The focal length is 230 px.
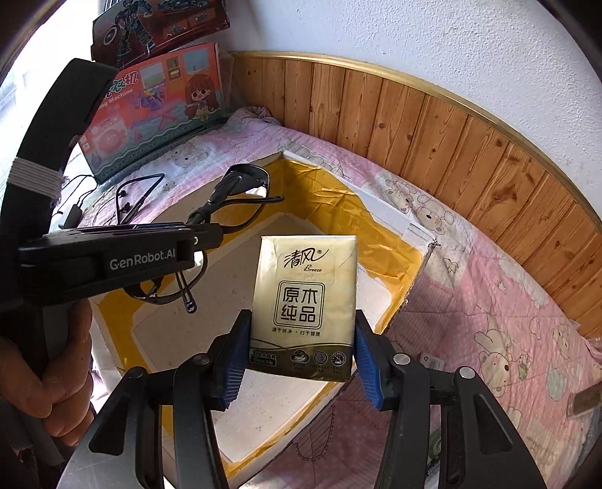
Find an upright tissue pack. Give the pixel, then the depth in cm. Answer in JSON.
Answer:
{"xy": [305, 301], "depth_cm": 10.8}

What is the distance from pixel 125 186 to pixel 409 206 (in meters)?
0.65

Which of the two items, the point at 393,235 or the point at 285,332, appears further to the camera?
the point at 393,235

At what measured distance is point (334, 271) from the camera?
0.11m

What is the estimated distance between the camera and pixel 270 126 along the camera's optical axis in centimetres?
56.0

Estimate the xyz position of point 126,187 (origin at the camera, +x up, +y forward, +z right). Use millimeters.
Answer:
(165, 430, -425)

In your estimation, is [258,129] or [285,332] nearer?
[285,332]

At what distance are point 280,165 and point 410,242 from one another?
0.19m

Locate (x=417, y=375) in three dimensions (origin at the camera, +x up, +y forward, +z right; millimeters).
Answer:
(-42, 65, 41)

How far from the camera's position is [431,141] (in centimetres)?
36.6

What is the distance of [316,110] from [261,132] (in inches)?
6.15

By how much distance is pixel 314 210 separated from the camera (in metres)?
0.32

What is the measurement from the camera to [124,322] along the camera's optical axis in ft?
0.71

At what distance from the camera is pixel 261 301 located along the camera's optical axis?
11.3cm

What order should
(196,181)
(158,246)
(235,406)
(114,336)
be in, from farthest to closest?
1. (196,181)
2. (235,406)
3. (114,336)
4. (158,246)

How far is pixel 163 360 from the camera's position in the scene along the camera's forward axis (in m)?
0.23

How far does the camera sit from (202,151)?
50.8 centimetres

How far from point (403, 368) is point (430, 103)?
456 mm
